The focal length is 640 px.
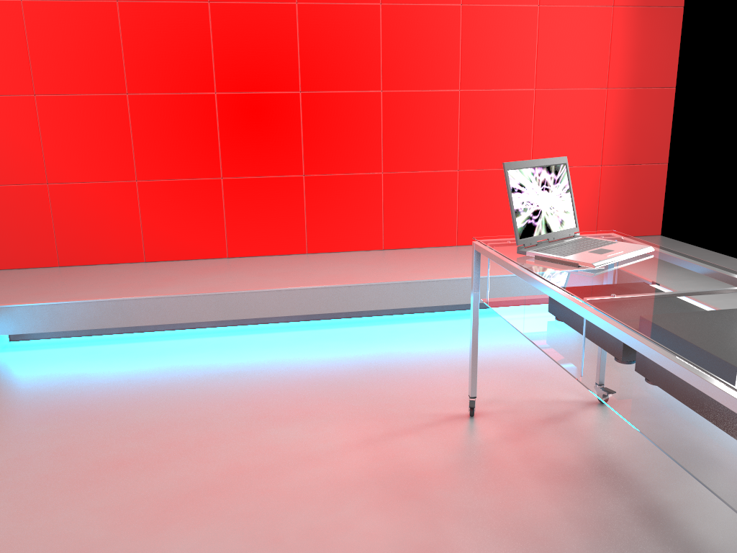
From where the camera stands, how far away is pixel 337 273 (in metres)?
3.60

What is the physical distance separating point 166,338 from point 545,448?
2.03 m

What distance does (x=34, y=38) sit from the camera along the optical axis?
139 inches

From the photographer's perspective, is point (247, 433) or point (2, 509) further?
point (247, 433)

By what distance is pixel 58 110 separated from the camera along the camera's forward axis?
12.0 feet

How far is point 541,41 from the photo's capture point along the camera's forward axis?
402 cm

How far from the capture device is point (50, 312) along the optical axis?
3.14 metres

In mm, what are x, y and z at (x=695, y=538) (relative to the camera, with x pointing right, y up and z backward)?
(888, -710, -1732)

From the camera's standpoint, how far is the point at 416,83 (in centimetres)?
395

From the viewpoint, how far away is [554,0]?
3972 millimetres

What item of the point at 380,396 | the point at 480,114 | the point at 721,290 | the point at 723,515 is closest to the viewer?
the point at 721,290

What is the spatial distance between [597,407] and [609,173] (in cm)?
231

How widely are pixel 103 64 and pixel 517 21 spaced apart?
8.17 ft

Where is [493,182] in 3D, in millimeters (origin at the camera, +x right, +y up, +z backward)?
(821, 617, -4196)

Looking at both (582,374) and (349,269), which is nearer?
(582,374)

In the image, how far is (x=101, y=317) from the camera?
3188 millimetres

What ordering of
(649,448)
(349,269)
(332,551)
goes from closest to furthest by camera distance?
(332,551), (649,448), (349,269)

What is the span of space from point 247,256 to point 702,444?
10.3 ft

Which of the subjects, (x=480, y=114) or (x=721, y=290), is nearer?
(x=721, y=290)

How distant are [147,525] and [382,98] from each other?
288cm

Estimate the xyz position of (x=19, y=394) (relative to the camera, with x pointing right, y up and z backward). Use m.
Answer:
(-1.47, -0.50, -2.70)

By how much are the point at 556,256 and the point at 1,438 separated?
6.73 feet

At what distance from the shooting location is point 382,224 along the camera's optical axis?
414 centimetres
